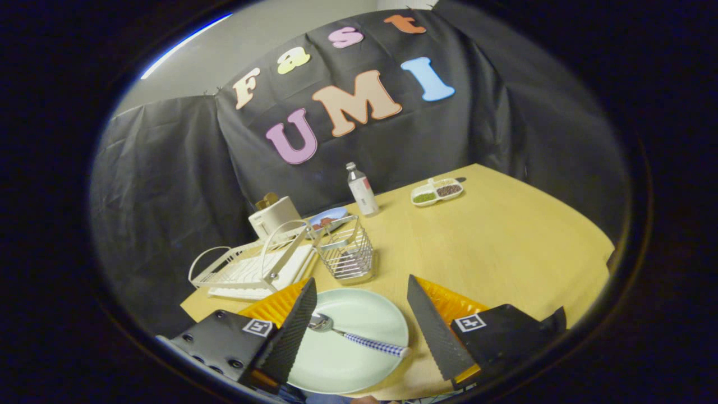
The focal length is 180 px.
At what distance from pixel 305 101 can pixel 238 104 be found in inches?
23.66

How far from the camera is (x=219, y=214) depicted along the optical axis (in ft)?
2.81

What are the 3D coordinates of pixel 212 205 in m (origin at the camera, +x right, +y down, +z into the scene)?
(-0.905, -0.023, 0.821)

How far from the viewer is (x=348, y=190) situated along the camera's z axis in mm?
949

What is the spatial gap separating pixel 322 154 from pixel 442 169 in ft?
1.95

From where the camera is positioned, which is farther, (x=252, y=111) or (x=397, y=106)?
(x=252, y=111)

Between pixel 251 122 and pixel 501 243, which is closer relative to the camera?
pixel 501 243

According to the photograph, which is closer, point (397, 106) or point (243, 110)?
point (397, 106)

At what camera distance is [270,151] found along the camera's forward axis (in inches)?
37.15

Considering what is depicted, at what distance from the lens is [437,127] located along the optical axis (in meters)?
0.69

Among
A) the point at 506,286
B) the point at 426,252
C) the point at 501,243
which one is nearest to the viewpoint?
the point at 506,286

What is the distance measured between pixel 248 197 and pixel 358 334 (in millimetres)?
1229

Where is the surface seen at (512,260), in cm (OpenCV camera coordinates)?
(21.1, 8.3, 18.5)

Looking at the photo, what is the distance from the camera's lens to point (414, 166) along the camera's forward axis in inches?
31.60

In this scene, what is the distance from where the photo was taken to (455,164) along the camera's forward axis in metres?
0.72

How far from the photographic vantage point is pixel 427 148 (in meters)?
0.74

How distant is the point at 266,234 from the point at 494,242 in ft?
2.25

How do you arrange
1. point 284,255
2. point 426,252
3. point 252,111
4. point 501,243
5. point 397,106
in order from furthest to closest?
1. point 252,111
2. point 397,106
3. point 284,255
4. point 426,252
5. point 501,243

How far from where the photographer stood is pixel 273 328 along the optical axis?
62 mm

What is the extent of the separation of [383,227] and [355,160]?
0.53 meters

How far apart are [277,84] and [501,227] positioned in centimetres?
126.5

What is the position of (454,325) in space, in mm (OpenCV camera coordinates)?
(44, 65, 63)

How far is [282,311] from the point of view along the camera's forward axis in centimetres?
8.7
